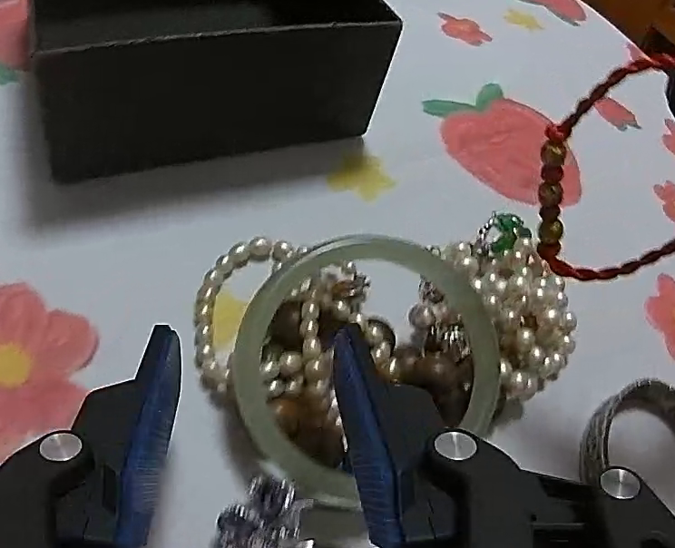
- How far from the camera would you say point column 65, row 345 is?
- around 0.149 m
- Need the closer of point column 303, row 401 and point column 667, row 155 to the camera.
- point column 303, row 401
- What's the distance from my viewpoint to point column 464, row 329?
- around 0.156 m
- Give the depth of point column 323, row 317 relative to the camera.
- around 0.151 m
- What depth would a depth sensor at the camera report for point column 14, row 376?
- around 0.139 m
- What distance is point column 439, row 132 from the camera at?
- around 0.247 m
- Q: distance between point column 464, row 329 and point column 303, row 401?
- around 0.049 m
